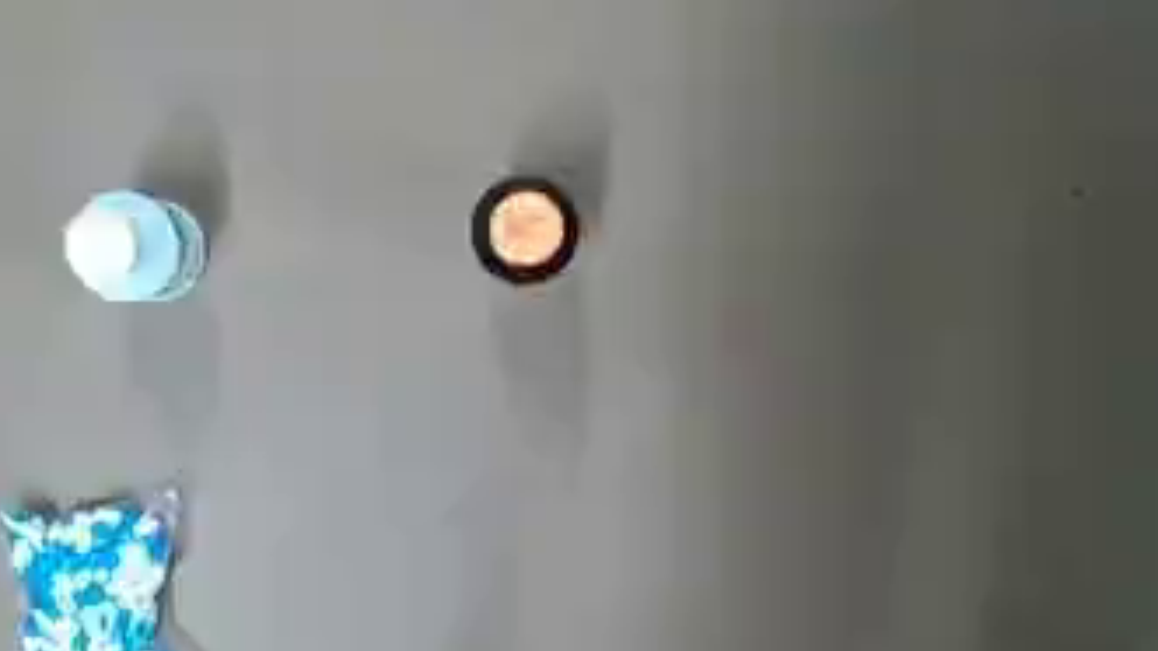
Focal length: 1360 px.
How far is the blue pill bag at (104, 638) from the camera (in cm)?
66.2
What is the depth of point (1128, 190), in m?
0.612
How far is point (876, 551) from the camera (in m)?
0.642
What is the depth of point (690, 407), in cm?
63.5
